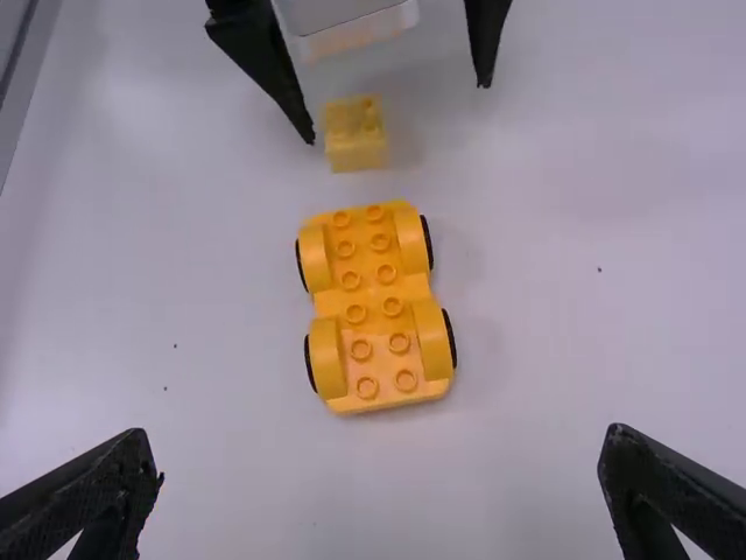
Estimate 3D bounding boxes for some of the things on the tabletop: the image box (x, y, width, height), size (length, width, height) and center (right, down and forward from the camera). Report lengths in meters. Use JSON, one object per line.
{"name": "orange toy car base", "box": [296, 201, 160, 212], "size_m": [0.092, 0.057, 0.034], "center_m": [0.000, 0.010, 0.203]}

